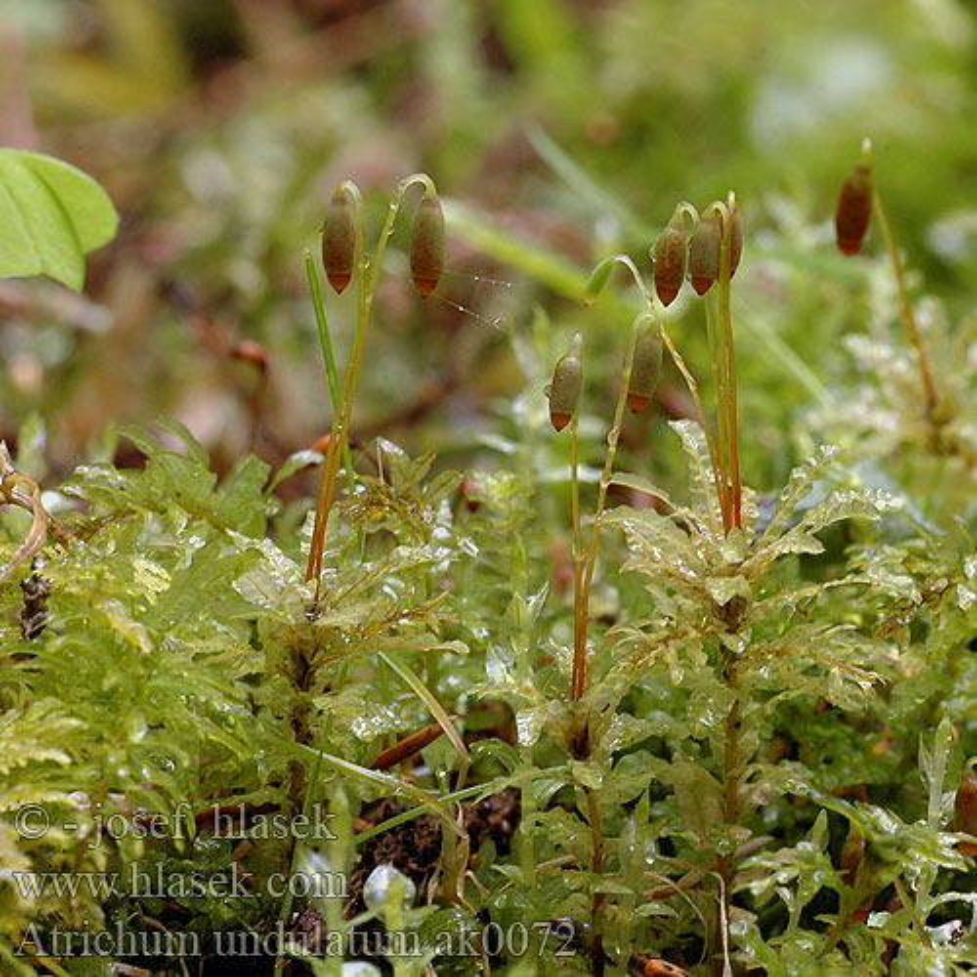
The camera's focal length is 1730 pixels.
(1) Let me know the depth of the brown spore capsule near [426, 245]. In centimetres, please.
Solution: 6.4 cm.
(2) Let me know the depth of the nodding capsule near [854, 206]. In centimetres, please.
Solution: 7.5 cm.
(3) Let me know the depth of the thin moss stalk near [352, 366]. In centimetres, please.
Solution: 6.5 cm.
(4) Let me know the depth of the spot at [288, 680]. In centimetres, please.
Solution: 6.5 cm.
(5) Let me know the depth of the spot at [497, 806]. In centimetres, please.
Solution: 7.0 cm.
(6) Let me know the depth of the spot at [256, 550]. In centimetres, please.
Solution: 6.6 cm.
